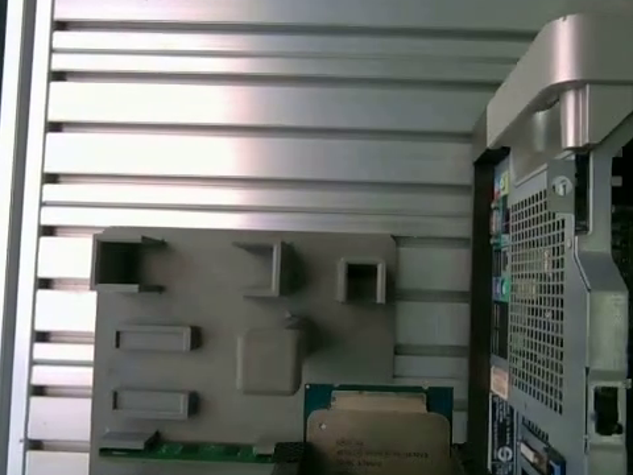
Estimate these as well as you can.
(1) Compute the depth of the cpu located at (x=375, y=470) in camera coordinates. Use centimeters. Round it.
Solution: The depth is 15 cm.
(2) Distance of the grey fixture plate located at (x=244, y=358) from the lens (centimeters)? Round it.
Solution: I'd estimate 24 cm.
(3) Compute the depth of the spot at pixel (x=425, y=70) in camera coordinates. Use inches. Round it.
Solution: Roughly 16 in from the viewpoint.
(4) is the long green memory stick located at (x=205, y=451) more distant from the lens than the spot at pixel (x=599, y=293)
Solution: Yes
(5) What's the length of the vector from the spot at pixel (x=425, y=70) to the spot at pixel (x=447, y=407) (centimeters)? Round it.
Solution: Roughly 30 cm in a straight line.
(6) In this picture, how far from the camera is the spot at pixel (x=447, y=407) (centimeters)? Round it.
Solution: About 16 cm from the camera.
